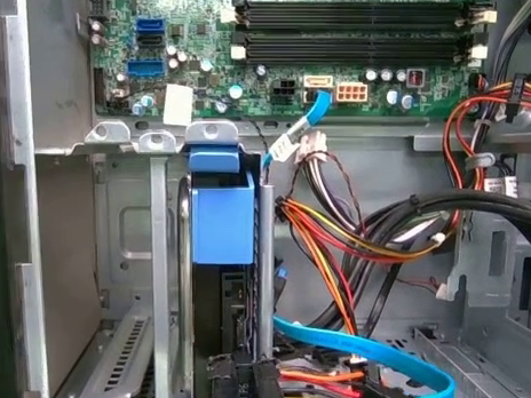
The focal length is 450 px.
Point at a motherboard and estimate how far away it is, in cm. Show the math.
Pixel: (258, 21)
Edges: (89, 26), (488, 26)
Size in pixels = 488 - 89 = 399 px
Physical size ~ 23.9 cm
Distance from the camera = focal length * physical size / size in pixels = 450 * 23.9 / 399 = 27.0 cm
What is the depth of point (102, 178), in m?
0.306
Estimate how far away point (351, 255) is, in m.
0.260
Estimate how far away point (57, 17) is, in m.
0.234
